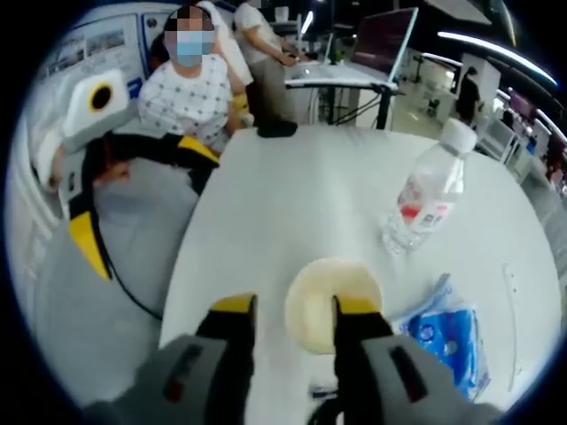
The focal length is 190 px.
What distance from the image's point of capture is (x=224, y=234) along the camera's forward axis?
248 mm

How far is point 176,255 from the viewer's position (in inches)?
9.31

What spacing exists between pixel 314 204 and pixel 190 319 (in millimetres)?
234

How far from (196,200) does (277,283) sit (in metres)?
0.207

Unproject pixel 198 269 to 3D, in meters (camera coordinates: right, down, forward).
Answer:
(-0.123, 0.072, 0.213)

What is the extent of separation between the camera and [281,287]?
199 mm

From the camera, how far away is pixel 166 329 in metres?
0.157

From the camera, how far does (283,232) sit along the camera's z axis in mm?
247

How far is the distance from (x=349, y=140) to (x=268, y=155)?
196 millimetres

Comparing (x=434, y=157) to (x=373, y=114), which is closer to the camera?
(x=434, y=157)

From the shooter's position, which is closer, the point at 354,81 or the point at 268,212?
the point at 268,212

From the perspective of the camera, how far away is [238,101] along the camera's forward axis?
0.732 m

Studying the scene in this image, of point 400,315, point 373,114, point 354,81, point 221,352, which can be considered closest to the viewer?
point 221,352

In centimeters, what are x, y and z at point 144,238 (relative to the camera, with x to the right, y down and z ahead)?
(-20.4, 3.3, 19.6)

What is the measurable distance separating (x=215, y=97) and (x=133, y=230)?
0.616 metres

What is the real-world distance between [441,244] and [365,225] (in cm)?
13.6

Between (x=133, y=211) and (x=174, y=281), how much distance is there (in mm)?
113

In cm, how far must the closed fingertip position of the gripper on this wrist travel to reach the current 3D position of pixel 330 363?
10.0

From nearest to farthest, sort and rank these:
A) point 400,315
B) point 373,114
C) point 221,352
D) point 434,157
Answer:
point 221,352 < point 434,157 < point 400,315 < point 373,114

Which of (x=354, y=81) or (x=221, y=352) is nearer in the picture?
(x=221, y=352)

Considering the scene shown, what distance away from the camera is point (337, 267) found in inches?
5.36

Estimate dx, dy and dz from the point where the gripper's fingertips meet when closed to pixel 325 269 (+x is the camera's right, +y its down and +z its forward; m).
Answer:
(0.015, -0.013, 0.009)

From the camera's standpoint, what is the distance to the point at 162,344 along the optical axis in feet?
0.468

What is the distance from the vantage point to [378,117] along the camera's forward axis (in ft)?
1.739

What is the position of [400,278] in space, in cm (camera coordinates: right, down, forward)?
(13.6, 8.0, 19.4)

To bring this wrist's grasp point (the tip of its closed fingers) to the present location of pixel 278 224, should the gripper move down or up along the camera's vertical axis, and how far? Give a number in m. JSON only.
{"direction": "up", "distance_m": 0.042}

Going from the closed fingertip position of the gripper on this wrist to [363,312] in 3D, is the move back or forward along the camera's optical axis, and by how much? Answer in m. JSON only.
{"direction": "back", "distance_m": 0.041}
